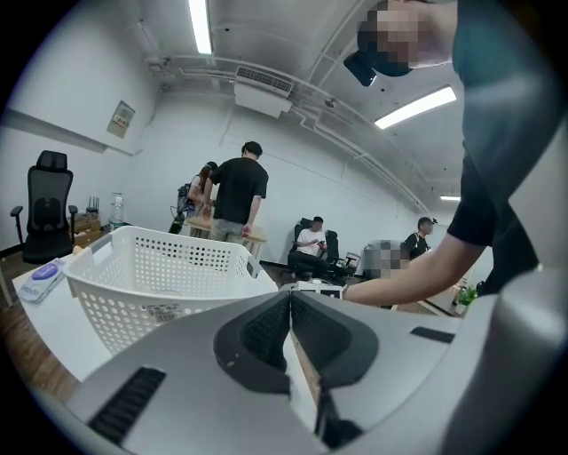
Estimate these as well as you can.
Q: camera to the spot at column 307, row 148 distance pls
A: 100.8 in
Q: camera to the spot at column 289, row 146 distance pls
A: 96.9 in
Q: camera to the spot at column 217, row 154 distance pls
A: 84.7 in
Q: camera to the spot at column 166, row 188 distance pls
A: 77.5 in
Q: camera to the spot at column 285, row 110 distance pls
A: 74.5 in
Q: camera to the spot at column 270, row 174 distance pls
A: 97.1 in
